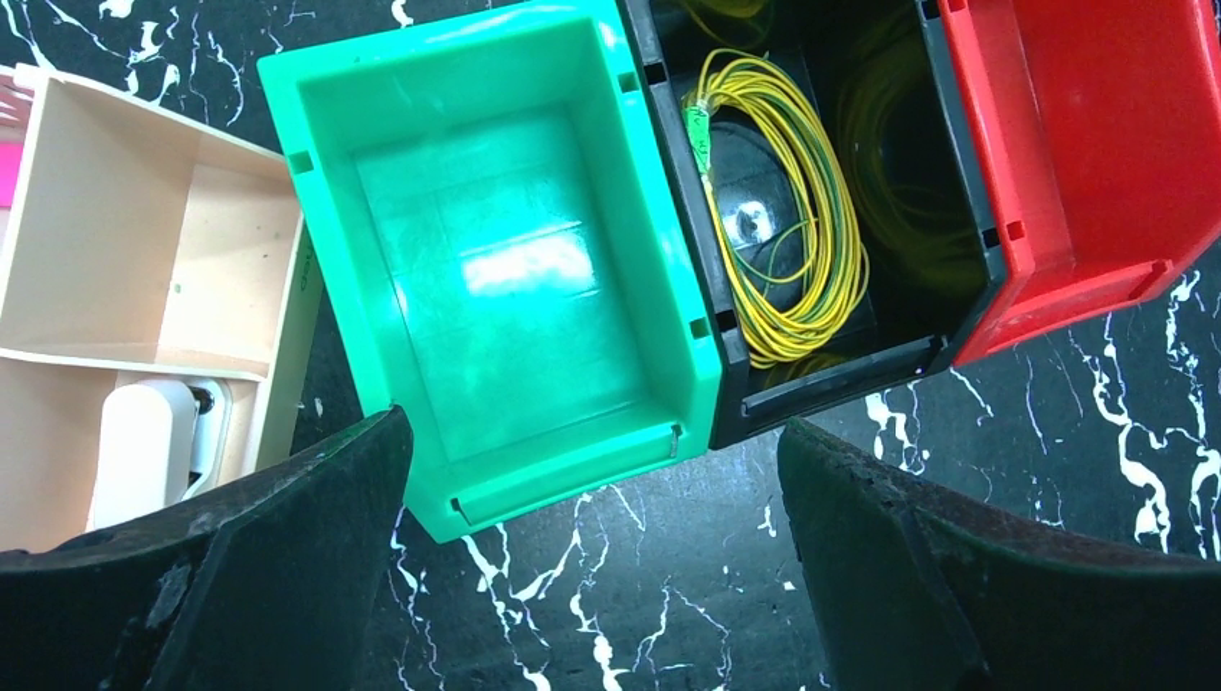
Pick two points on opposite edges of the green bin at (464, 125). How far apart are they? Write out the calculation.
Physical size ≈ 11.8 cm
Opposite edges: (334, 306), (671, 202)
Apparent size = √((671 - 334)² + (306 - 202)²) = 353 px
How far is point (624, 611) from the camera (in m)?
0.297
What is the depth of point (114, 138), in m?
0.207
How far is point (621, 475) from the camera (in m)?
0.261
